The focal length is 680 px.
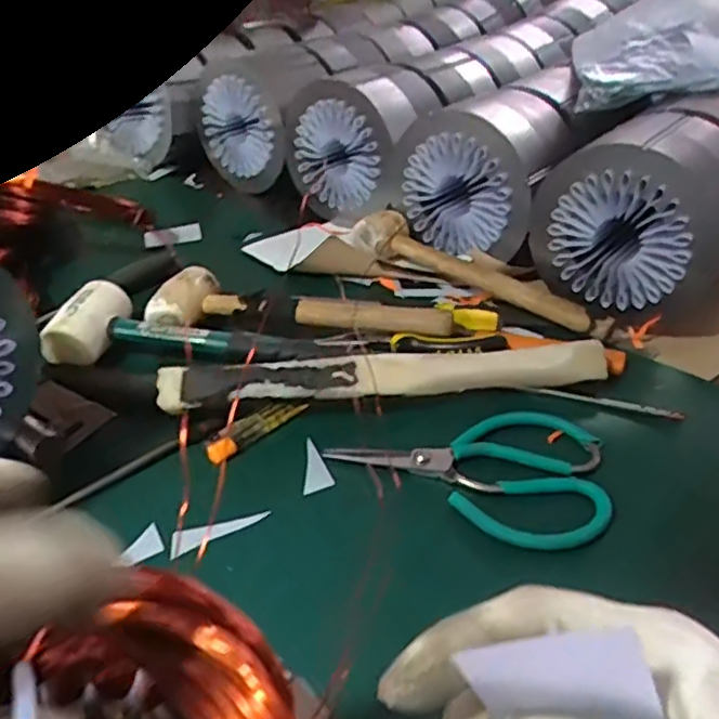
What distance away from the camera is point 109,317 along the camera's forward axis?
563 millimetres

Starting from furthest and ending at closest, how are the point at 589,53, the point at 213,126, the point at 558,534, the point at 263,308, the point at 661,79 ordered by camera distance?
the point at 213,126 → the point at 589,53 → the point at 661,79 → the point at 263,308 → the point at 558,534

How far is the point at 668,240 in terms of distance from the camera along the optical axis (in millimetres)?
534

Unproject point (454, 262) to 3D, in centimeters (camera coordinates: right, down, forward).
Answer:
(9.1, -9.3, 64.8)

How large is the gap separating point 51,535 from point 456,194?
1.857 ft

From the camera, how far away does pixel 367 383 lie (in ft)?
1.606

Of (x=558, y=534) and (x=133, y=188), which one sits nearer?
(x=558, y=534)

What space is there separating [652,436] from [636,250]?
164 mm

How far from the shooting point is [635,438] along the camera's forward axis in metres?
0.477

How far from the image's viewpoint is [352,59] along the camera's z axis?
87.0cm

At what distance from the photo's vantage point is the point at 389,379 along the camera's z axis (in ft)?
1.618

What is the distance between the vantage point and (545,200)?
590mm

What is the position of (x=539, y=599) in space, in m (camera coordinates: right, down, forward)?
(0.051, 0.067, 0.190)

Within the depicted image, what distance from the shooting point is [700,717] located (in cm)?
17.7

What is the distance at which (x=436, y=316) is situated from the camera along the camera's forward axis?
0.542 meters

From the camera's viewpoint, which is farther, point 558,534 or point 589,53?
point 589,53

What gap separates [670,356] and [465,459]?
251 mm

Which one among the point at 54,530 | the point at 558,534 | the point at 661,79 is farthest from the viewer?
the point at 661,79

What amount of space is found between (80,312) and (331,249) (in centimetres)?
23.9

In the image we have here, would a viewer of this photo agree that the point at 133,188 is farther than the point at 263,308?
Yes

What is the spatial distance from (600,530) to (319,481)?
181mm

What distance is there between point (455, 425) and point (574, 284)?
19.4 cm

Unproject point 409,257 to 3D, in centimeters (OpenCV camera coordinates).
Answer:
(4.9, -10.0, 66.1)
